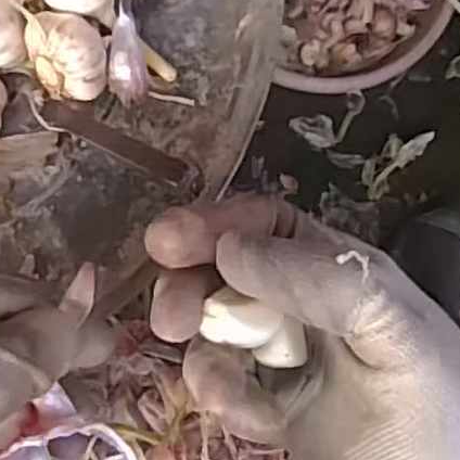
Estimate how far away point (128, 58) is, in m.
0.367
